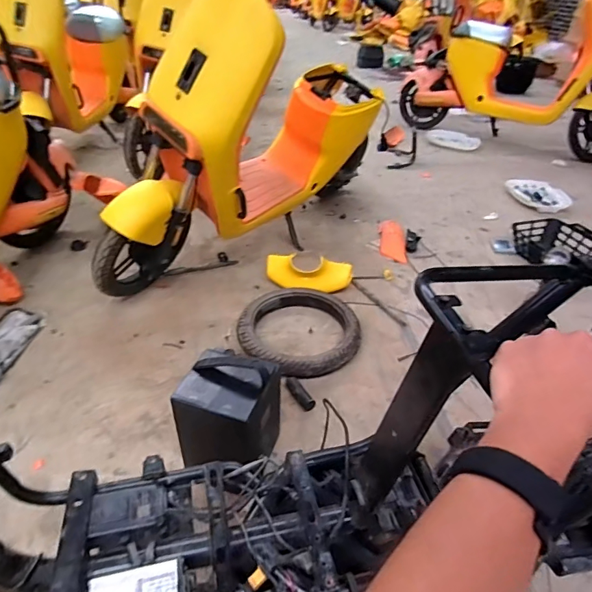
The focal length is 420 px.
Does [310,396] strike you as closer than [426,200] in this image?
Yes

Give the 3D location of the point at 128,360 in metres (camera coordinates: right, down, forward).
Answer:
(-0.481, 0.185, 1.217)

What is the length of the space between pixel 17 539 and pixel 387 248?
143.3cm

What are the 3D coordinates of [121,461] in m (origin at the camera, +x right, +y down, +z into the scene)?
(-0.392, 0.370, 0.950)

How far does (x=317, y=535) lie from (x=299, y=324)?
0.83 meters

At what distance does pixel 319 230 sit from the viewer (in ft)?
6.16

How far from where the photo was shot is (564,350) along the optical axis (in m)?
0.33

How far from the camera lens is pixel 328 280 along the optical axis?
1.42m

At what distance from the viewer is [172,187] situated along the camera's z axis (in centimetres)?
119.3

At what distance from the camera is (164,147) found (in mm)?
1149

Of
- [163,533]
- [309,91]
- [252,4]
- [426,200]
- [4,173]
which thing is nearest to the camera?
[163,533]

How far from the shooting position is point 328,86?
1.70 m

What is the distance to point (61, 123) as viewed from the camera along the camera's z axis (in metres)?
2.14

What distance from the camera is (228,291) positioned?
147.2 centimetres

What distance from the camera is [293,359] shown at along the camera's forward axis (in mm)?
1139

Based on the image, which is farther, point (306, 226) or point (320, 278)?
point (306, 226)

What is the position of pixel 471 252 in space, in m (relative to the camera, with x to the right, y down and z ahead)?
(0.733, -0.183, 1.773)

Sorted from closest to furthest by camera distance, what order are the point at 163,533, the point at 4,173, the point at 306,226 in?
the point at 163,533, the point at 4,173, the point at 306,226

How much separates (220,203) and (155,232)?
0.21 m

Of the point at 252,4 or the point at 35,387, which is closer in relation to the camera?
the point at 252,4

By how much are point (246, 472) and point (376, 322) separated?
806 millimetres

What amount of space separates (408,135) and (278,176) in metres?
1.42

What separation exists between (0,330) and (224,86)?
0.95m
